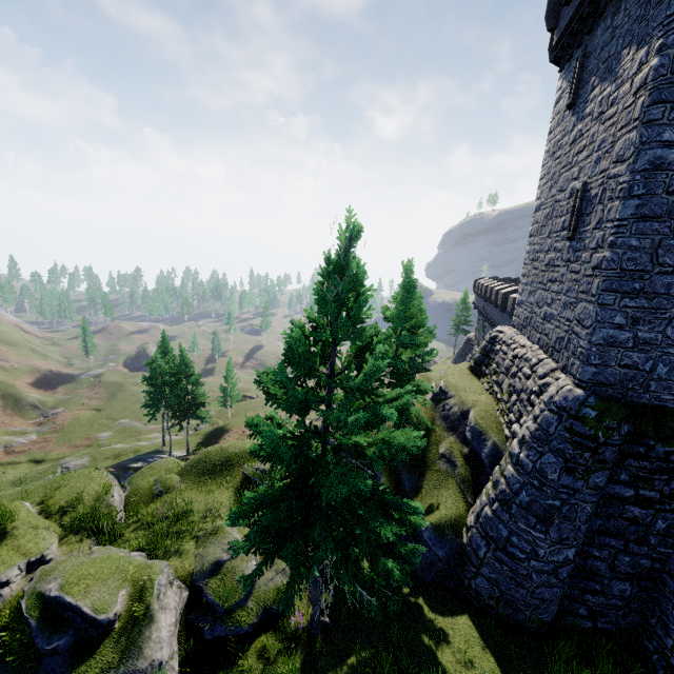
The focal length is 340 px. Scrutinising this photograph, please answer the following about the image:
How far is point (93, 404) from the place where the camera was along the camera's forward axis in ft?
216

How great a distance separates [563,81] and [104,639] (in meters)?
27.0

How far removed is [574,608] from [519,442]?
5567 millimetres

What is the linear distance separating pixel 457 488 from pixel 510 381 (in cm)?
534

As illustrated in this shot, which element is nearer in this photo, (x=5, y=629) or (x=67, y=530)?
(x=5, y=629)

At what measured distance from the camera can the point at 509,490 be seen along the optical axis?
11.5 metres

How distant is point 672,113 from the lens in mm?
8805

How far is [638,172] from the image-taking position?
30.6 feet

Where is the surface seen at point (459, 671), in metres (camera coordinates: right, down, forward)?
(3.49, 9.51, 9.59)

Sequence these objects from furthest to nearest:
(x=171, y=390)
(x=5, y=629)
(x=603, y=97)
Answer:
(x=171, y=390) → (x=603, y=97) → (x=5, y=629)

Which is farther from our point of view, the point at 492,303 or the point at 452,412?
the point at 492,303

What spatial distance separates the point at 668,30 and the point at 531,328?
35.0ft

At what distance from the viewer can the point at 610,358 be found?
10406 mm

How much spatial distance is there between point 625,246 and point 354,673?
47.5 ft

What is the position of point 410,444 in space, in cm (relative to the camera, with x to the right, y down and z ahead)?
(184, 271, 846)

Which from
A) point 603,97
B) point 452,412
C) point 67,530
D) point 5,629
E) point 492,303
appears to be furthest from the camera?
point 492,303

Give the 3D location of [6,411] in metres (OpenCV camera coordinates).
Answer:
(-59.33, 13.34, 60.56)

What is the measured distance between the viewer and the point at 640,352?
10164 millimetres

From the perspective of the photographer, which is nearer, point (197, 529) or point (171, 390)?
point (197, 529)

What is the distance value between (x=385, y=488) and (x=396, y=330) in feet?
33.6

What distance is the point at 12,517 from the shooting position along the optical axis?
471 inches

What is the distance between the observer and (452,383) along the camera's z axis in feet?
62.3

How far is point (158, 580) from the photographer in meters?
10.3
